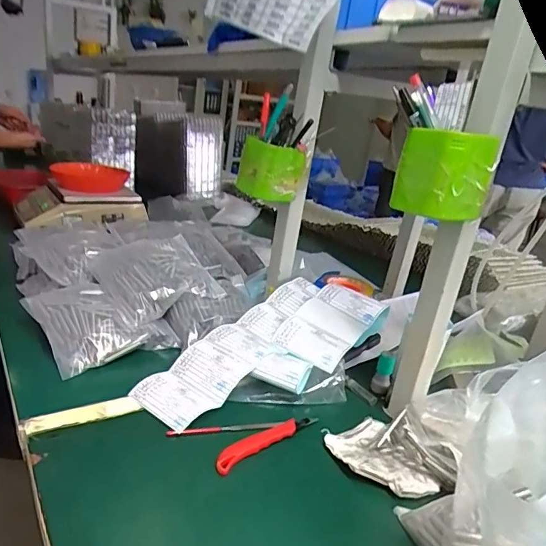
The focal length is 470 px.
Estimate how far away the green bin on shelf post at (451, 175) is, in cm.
47.0
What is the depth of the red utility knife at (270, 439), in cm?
54.2
